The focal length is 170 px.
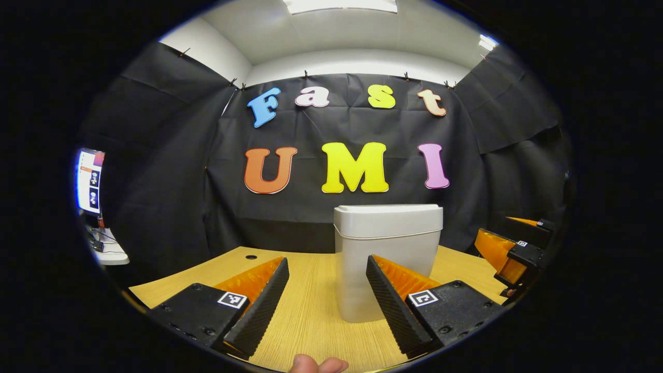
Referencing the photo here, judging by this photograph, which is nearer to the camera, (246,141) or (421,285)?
(421,285)

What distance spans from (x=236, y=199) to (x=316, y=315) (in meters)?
0.762

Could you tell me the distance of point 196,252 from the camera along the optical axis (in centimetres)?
62.8

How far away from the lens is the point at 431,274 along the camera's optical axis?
0.396 m

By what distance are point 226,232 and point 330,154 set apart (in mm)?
756

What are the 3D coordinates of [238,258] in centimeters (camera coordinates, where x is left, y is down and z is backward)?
(36.6, 31.3, -54.2)

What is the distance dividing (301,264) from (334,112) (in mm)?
916

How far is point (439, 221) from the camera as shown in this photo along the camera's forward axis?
0.223 metres

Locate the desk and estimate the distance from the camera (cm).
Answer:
(311,311), 26.7 cm

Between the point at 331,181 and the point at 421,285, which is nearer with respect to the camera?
the point at 421,285

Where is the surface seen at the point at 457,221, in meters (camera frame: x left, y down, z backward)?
(-0.712, 0.197, -0.705)

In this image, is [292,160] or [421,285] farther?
[292,160]

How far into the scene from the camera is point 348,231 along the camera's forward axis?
0.745 feet

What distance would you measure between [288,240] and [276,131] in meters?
0.691

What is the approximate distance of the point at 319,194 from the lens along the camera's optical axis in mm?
808

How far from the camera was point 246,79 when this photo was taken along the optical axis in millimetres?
982

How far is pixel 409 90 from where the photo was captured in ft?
2.946

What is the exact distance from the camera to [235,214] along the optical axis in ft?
2.590

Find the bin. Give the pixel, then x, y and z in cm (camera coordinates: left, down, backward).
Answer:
(387, 242), at (-8.2, 8.3, -21.4)
